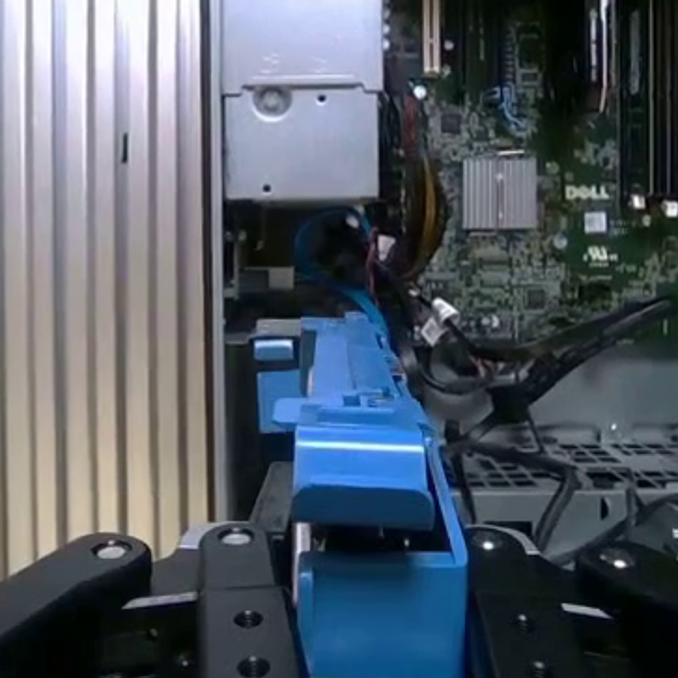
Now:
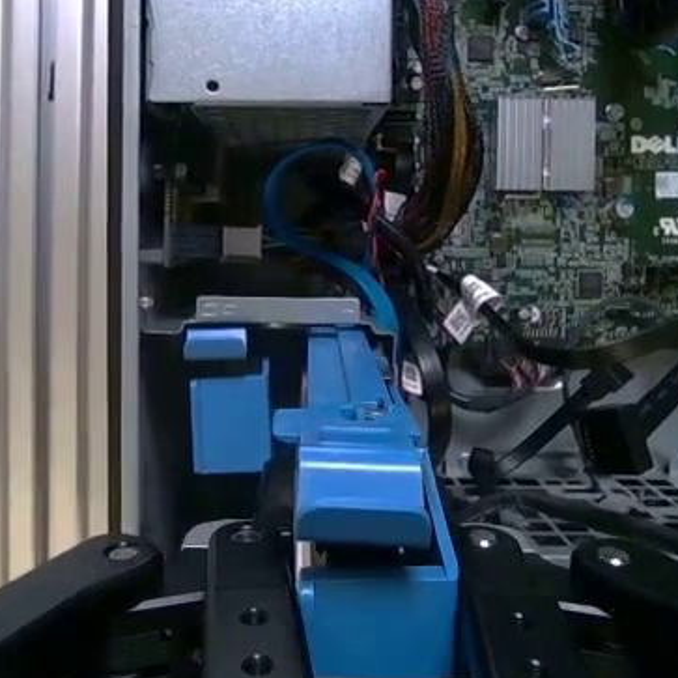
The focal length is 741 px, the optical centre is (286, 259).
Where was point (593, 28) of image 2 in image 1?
[535, 105]
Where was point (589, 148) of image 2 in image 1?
[532, 196]
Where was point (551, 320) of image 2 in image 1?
[507, 325]
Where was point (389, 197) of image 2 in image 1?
[382, 240]
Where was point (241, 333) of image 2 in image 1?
[289, 343]
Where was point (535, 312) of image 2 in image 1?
[494, 320]
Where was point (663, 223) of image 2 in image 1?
[591, 251]
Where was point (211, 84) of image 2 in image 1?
[266, 188]
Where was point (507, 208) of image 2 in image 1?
[472, 242]
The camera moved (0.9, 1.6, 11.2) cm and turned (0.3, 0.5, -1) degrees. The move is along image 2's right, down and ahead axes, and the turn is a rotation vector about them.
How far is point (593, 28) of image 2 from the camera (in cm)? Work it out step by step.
In image 1: (535, 105)
Lens distortion: small
With the camera's turn undone = (535, 105) rotated by (-0.3, -0.5, 1) degrees = (530, 114)
Shift in y = 114 - 28 = 86 px
Pixels from centre = 114 - 259 = -145 px
Depth = (focal length * move down - pixels from centre * move ahead) / shift = (741 * 1.6 - (-145) * 11.2) / 86 = (1185.6 - (-1624)) / 86 = 2809.6 / 86 = 32.7 cm
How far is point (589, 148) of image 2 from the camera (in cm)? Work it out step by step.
In image 1: (532, 196)
Lens distortion: small
With the camera's turn undone = (532, 196) rotated by (-0.3, -0.5, 1) degrees = (526, 204)
Shift in x = 526 - 589 = -63 px
Pixels from centre = 526 - 286 = 240 px
Depth = (focal length * move right - pixels from centre * move ahead) / shift = (741 * 0.9 - 240 * 11.2) / (-63) = (666.9 - 2688) / (-63) = -2021.1 / (-63) = 32.1 cm
